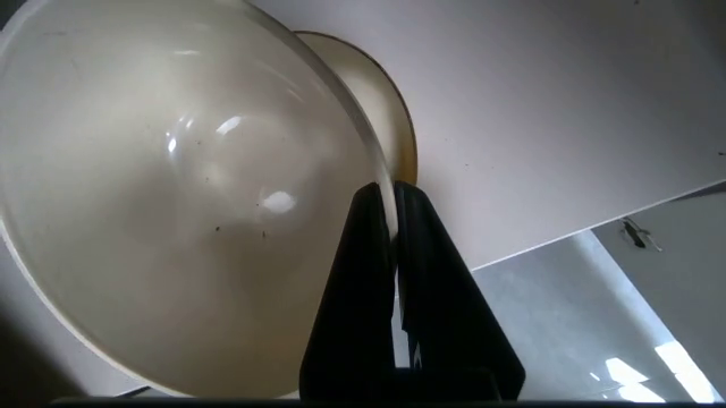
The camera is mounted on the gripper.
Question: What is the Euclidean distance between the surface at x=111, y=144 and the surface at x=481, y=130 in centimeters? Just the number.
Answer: 18.2

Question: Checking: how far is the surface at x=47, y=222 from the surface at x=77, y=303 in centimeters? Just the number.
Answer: 3.7

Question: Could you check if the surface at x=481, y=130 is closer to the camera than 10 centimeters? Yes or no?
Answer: No

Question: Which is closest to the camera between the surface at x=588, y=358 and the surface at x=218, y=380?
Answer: surface at x=218, y=380

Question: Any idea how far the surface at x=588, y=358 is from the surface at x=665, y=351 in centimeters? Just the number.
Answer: 8.8

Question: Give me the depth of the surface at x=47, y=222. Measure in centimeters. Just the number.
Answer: 15.9

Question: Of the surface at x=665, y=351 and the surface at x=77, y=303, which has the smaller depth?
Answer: surface at x=77, y=303

